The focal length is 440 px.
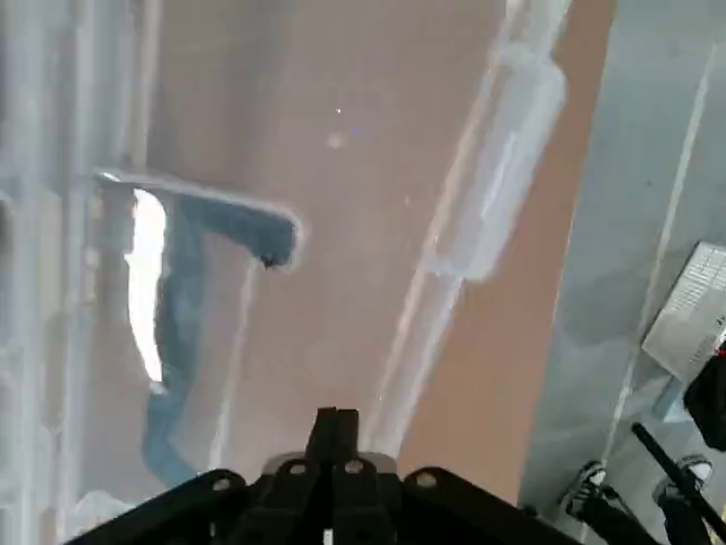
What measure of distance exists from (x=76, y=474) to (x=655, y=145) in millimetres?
1629

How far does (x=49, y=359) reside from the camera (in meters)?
0.23

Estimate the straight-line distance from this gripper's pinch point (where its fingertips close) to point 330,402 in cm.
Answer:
13.0

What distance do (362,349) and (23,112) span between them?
0.668 ft

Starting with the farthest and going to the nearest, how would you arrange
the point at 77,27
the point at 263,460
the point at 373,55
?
the point at 263,460 > the point at 373,55 > the point at 77,27

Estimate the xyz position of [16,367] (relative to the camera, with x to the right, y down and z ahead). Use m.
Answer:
(-0.177, 0.047, 0.222)

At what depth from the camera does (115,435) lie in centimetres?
25.0

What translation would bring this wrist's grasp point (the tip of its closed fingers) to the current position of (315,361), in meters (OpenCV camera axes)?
(-0.021, -0.001, 0.113)

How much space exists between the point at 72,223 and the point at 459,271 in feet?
0.68

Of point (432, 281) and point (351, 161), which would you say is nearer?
point (351, 161)

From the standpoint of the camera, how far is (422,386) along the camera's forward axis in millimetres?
296

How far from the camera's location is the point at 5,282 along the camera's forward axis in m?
0.20

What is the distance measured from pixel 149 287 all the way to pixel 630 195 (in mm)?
1543

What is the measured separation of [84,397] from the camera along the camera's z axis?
0.24m

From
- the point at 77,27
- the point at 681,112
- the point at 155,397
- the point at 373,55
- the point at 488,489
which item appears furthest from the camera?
the point at 681,112

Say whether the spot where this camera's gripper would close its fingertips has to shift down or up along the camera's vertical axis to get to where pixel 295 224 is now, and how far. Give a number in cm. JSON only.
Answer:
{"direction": "up", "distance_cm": 8.1}

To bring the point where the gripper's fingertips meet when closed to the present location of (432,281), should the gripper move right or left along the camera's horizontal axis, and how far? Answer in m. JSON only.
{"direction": "right", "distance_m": 0.050}

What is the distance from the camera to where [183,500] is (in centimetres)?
9.7

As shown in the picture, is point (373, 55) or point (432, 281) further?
point (432, 281)

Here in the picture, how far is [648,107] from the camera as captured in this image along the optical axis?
1.30 meters

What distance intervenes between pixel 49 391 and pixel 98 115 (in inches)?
5.78

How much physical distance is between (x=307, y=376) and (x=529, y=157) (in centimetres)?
18.4

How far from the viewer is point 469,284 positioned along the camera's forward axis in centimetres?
27.5

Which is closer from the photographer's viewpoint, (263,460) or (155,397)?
(155,397)

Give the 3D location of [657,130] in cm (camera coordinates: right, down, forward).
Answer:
(90.2, -44.5, 134.2)

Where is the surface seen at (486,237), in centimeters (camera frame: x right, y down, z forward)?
(7.4, -2.2, 26.6)

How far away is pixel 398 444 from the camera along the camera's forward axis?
1.018 feet
